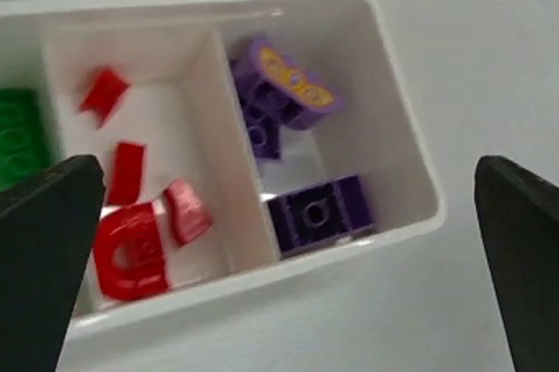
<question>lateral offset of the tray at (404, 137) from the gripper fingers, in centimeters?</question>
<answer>right: 5.2 cm</answer>
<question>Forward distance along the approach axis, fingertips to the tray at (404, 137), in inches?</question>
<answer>4.9 in</answer>
